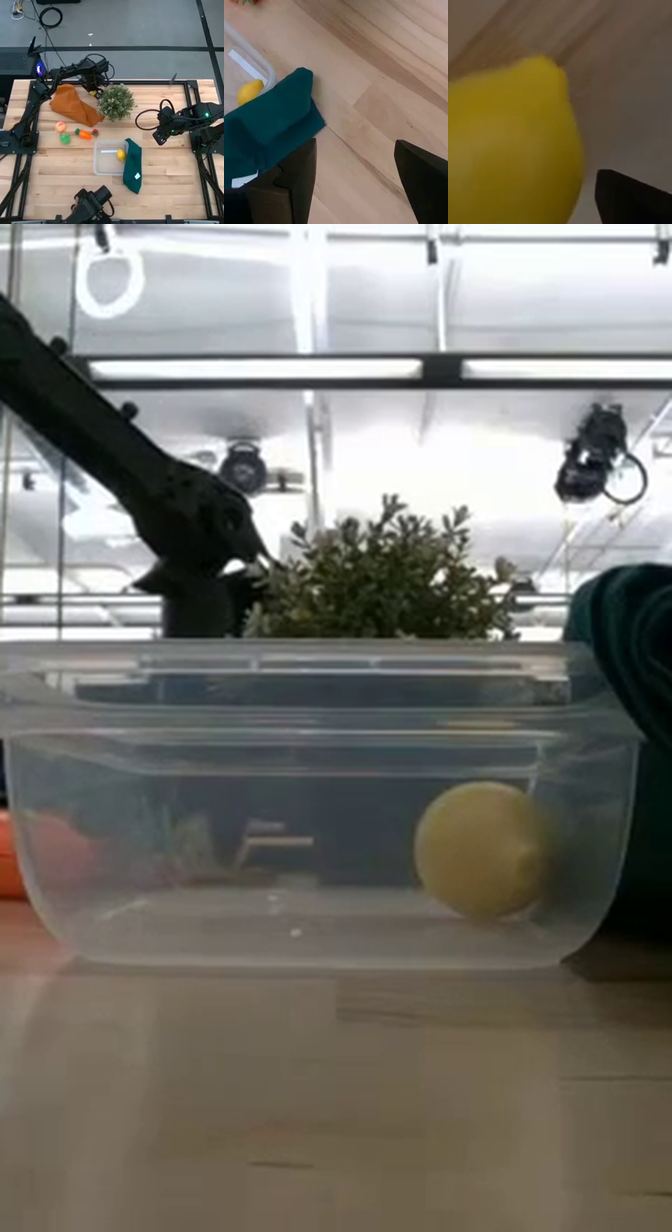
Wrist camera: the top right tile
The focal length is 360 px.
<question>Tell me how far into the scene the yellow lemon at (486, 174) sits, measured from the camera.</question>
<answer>76 millimeters</answer>
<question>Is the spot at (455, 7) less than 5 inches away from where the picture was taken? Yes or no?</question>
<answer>yes</answer>
